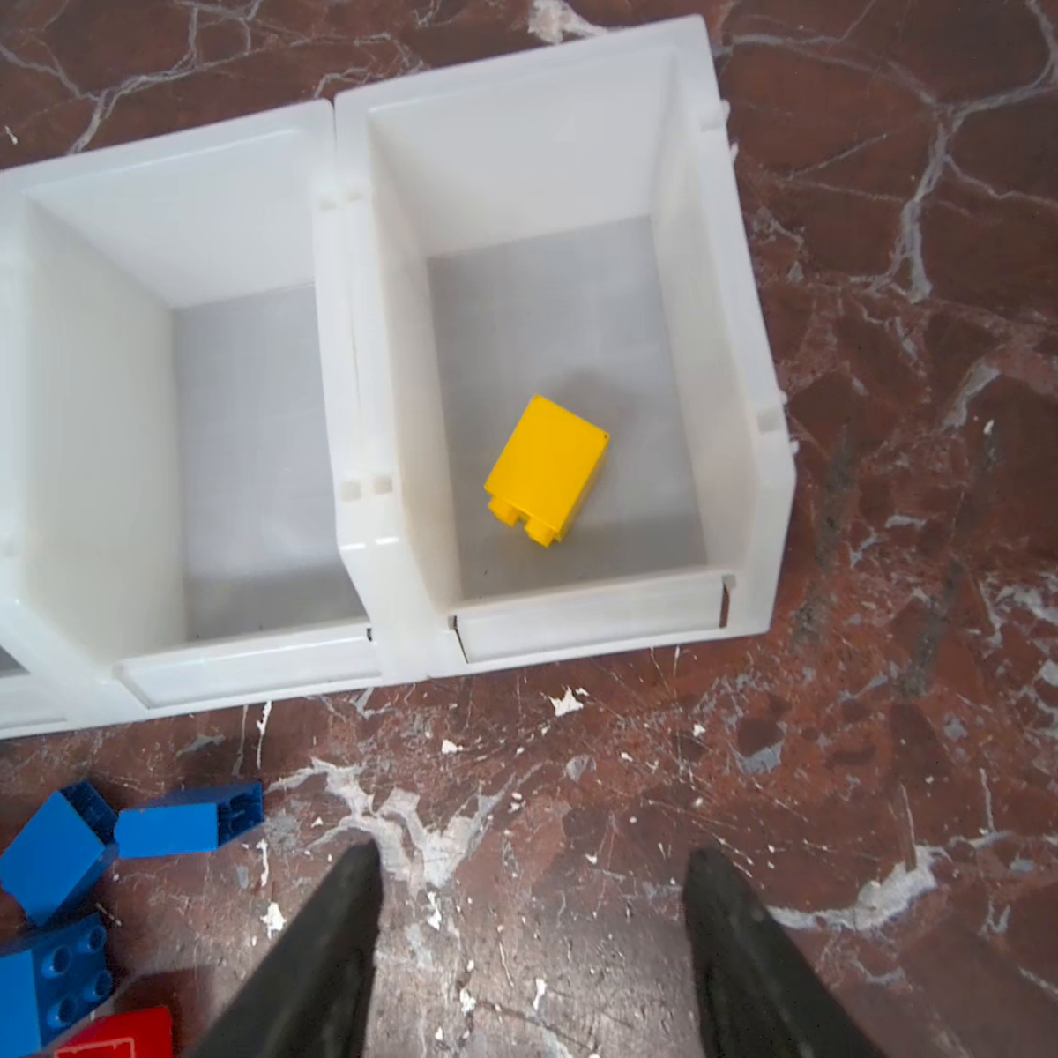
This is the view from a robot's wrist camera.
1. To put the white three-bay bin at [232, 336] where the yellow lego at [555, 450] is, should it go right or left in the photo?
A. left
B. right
B
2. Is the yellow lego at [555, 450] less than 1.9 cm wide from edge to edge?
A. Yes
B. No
B
